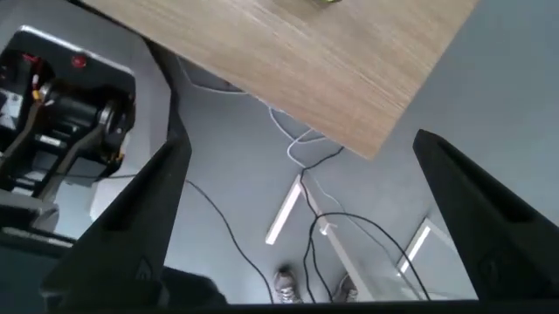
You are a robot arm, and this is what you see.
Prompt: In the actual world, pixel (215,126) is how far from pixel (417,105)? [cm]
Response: 80 centimeters.

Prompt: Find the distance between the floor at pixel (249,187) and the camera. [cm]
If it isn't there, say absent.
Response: 115 centimeters.

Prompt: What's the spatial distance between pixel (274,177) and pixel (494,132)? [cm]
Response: 99 centimeters.

